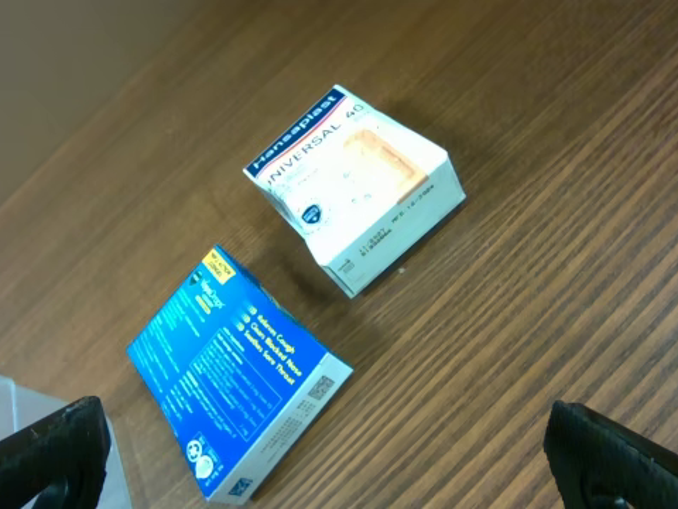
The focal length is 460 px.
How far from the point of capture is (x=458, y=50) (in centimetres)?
29.9

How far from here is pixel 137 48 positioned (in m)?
0.543

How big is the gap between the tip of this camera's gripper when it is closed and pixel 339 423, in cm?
12.3

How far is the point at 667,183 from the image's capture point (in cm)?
19.4

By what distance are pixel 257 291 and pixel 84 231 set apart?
270 millimetres

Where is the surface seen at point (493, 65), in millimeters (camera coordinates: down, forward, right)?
(-115, 277, 94)

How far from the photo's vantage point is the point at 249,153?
1.154ft

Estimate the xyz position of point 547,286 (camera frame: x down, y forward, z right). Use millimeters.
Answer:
(14, 197, 90)

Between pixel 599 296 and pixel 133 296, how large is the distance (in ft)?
0.964

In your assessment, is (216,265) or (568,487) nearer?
(568,487)

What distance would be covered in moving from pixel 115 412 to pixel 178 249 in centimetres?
11.5

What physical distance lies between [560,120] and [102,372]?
1.045 feet

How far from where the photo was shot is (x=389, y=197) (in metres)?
0.210

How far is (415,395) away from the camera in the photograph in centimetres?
20.1

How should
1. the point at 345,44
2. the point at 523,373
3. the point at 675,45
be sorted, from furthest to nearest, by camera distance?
the point at 345,44 > the point at 675,45 > the point at 523,373

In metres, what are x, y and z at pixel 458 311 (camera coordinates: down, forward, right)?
(0.026, 0.211, 0.055)

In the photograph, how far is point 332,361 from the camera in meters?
0.201

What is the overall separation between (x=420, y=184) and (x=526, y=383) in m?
0.095

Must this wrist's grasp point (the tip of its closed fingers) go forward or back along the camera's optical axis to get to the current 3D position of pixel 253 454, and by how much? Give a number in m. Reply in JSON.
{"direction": "forward", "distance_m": 0.100}

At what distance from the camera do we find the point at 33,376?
341mm

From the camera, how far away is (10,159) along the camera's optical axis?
52.6 centimetres

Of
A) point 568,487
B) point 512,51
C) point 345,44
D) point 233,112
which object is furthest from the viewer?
point 233,112

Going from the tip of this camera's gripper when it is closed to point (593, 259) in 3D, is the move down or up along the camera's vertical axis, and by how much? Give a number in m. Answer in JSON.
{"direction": "up", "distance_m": 0.032}

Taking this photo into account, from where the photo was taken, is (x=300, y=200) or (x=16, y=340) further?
(x=16, y=340)

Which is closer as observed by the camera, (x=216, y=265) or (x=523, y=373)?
(x=523, y=373)

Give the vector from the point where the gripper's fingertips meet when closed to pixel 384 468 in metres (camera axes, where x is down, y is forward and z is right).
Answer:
(0.055, 0.096, 0.019)

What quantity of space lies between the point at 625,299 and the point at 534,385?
5.0 centimetres
